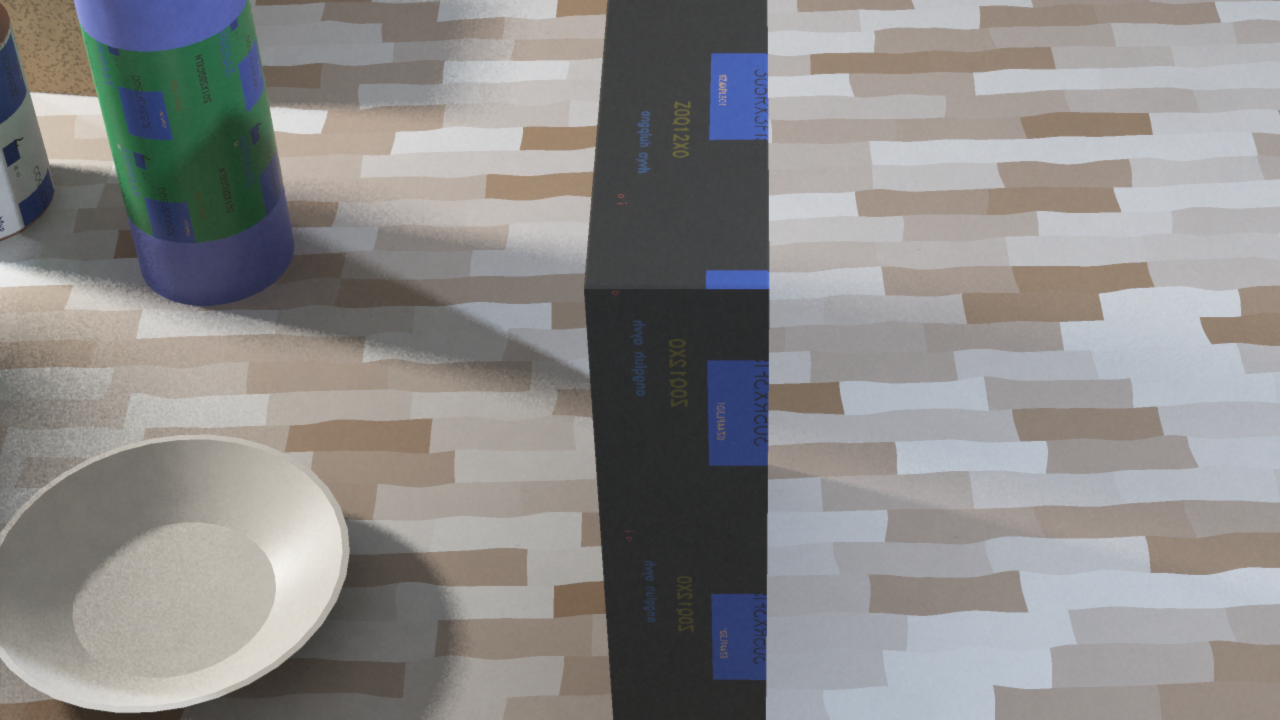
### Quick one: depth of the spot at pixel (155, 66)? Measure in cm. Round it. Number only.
99

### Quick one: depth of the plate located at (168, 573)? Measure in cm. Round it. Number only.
96

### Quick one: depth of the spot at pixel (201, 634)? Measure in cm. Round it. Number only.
94

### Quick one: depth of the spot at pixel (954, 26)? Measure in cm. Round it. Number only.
123

